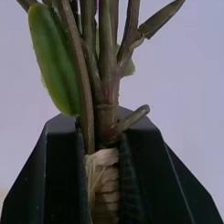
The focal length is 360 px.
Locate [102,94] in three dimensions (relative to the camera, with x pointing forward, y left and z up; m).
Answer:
(0.082, 0.002, 0.004)

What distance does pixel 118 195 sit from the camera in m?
0.080

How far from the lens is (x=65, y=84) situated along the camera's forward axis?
83mm

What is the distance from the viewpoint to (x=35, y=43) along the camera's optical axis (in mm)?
84

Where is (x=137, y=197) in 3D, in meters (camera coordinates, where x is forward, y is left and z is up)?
(0.068, -0.004, -0.016)

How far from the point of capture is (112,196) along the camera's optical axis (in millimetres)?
80

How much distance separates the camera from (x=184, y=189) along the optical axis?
70 mm

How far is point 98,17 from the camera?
0.269 feet

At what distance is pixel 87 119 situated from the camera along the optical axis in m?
0.081

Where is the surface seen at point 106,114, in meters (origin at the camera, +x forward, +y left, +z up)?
(0.082, 0.001, -0.001)

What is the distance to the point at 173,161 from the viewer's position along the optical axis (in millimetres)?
75

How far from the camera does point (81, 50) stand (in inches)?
3.15
